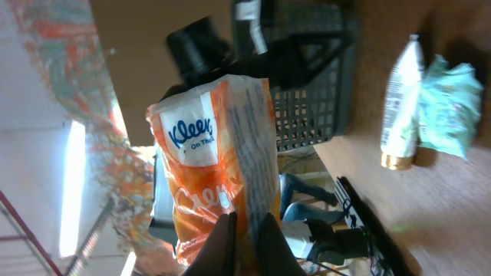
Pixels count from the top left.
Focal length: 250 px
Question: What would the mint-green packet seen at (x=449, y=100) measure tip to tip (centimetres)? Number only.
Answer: 11.2

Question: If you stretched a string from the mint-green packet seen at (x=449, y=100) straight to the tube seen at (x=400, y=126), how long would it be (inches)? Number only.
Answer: 4.0

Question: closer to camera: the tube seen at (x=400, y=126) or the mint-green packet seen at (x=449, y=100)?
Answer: mint-green packet

